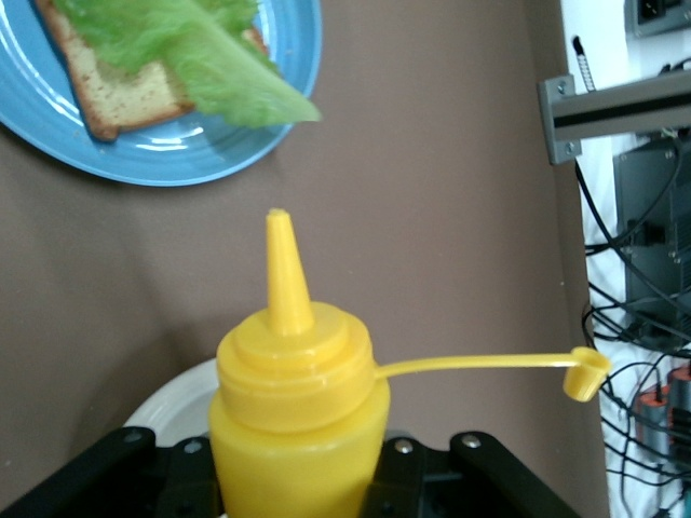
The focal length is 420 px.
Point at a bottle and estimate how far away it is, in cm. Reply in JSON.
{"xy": [298, 410], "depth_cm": 9.3}
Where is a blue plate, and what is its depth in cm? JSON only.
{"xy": [190, 150], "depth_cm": 26.2}
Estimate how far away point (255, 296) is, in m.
0.300
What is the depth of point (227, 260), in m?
0.288
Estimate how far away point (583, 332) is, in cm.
48.0
